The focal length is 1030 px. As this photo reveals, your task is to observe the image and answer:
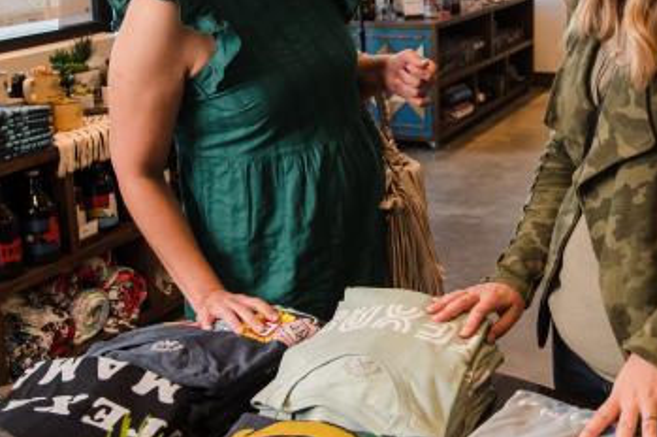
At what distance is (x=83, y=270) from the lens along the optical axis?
338cm

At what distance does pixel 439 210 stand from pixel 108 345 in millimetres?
4166

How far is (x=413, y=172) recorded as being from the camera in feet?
6.98

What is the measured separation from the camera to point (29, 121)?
2995 millimetres

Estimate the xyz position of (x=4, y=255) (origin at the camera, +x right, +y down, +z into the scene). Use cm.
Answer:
(-88, 10, 301)

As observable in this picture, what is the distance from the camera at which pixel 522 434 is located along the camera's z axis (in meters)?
1.05

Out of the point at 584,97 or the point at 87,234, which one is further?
the point at 87,234

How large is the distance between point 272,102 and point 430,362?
2.07 ft

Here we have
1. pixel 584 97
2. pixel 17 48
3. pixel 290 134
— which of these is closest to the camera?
pixel 584 97

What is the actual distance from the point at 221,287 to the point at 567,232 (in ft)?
1.82

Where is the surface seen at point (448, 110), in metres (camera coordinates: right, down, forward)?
(0.83, -0.74, 7.04)

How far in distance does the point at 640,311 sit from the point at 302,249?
615 mm

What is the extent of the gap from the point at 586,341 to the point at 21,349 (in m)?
2.09

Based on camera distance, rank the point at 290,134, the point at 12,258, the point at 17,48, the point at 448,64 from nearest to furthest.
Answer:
the point at 290,134 < the point at 12,258 < the point at 17,48 < the point at 448,64

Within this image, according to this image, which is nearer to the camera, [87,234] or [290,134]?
[290,134]

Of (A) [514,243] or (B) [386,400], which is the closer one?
(B) [386,400]

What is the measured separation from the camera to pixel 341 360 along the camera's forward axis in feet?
3.90

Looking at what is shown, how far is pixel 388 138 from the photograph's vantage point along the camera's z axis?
2186 mm

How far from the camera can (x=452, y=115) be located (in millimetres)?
7034

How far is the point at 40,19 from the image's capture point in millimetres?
4433

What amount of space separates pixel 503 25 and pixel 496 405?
24.0 ft

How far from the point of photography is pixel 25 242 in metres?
3.15

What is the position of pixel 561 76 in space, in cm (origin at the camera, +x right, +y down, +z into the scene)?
(34, -21, 148)
